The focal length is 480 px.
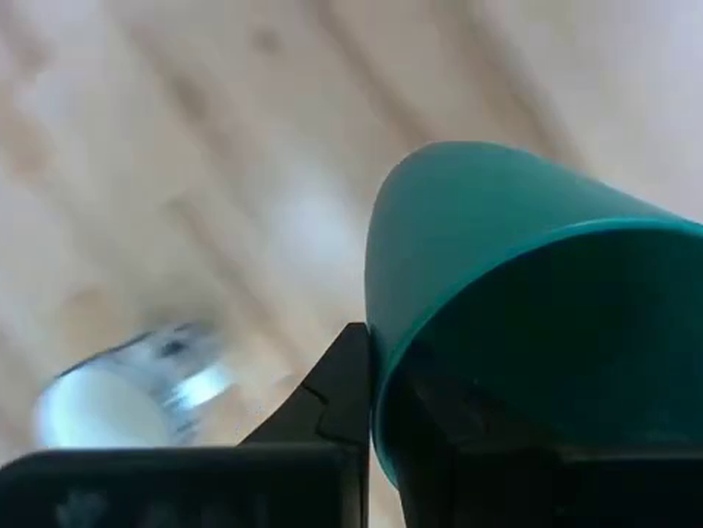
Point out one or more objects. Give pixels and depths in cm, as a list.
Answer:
- dark green cup (561, 295): 14.4 cm

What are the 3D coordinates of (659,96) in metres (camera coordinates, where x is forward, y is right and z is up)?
(0.303, 0.195, 0.106)

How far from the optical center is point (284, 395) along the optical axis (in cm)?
36.6

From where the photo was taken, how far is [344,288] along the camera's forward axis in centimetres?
34.5

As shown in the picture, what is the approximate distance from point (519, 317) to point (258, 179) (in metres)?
0.23

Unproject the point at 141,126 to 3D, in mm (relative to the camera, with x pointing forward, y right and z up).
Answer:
(334, -150, 98)

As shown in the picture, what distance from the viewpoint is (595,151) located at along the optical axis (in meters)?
0.31

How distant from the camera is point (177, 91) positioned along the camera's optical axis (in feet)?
1.07

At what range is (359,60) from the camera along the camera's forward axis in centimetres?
31.4

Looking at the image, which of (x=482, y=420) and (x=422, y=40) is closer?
(x=482, y=420)

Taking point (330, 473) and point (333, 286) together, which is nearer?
point (330, 473)

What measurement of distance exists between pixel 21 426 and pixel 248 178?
29.0cm

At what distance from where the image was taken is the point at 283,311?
1.158ft

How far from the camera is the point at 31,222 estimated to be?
354mm

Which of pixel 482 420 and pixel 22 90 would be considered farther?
pixel 22 90

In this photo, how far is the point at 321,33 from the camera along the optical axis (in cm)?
31.2

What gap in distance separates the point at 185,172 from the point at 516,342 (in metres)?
0.27

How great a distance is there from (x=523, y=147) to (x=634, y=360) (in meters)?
0.22
